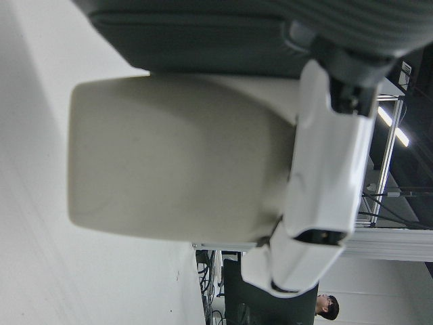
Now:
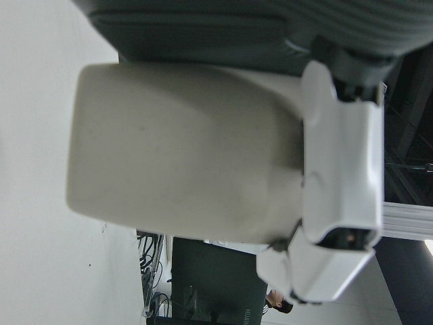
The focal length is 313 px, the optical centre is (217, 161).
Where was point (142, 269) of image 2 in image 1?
[202, 296]
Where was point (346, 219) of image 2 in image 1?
moved
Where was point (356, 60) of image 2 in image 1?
on the gripper
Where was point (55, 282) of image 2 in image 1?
out of view
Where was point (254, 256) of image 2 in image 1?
hidden
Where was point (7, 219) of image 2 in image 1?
[124, 299]
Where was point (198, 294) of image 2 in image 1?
[251, 310]
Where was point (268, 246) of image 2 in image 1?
on the gripper
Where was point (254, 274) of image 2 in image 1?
hidden
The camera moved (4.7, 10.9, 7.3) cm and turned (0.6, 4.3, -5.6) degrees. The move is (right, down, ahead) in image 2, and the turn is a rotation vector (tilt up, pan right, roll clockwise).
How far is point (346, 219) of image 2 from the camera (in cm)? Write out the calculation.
In image 1: it moved, so can't triangulate
Depth ≈ 7.8 cm
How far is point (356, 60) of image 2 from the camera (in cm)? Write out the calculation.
In image 1: it moves with the camera, so can't triangulate
Depth ≈ 7.1 cm
